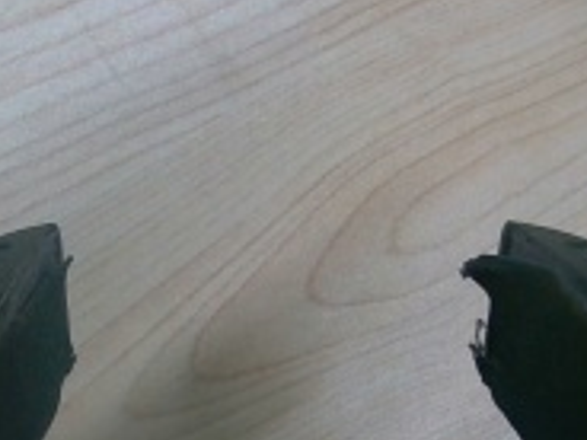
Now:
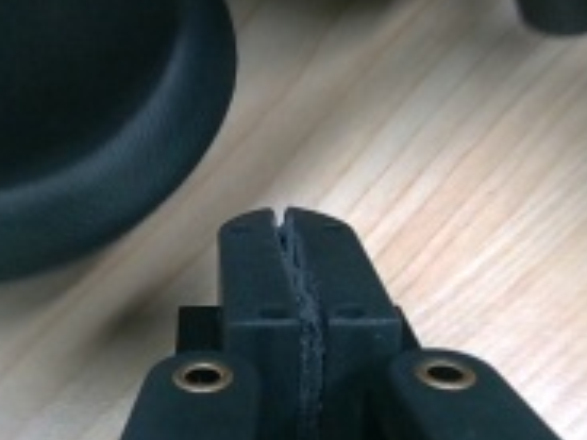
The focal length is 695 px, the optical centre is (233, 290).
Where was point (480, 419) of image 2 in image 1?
on the gripper
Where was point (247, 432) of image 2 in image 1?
on the gripper
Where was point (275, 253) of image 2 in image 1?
on the gripper
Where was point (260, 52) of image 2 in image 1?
out of view
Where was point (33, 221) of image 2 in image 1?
out of view
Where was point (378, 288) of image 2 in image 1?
on the gripper
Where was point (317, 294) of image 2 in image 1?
on the gripper
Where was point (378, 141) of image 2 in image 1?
out of view
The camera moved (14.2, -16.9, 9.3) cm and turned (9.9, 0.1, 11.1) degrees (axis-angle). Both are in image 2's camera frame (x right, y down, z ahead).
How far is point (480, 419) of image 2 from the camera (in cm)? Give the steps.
Match in image 1: it moves with the camera, so can't triangulate
Estimated depth ≈ 6.8 cm
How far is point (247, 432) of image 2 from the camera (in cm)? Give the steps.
Match in image 1: it moves with the camera, so can't triangulate
Estimated depth ≈ 6.8 cm
